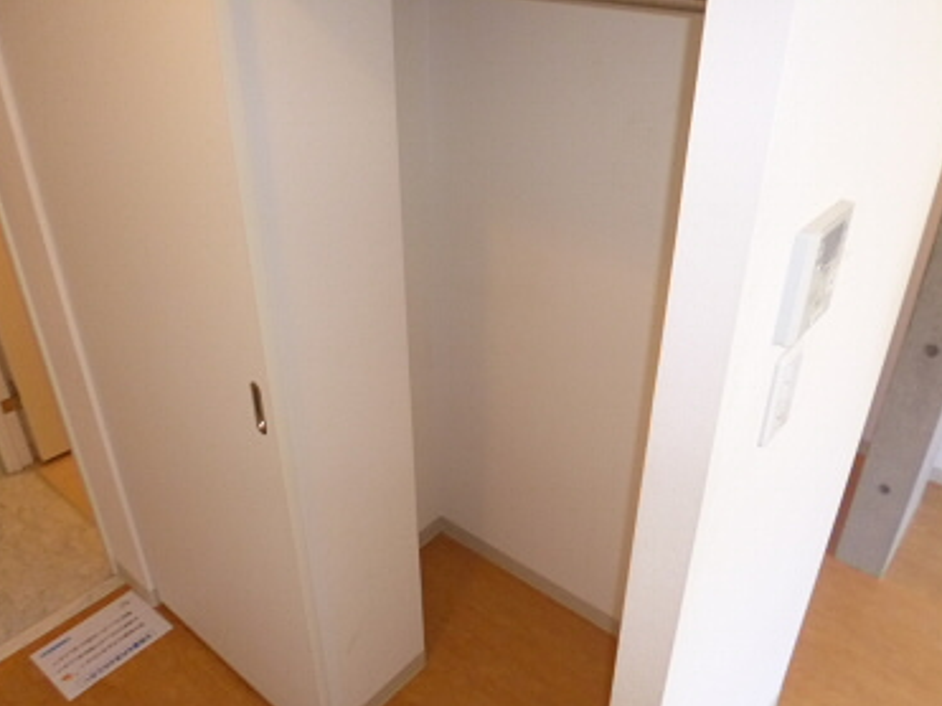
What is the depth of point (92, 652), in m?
2.102
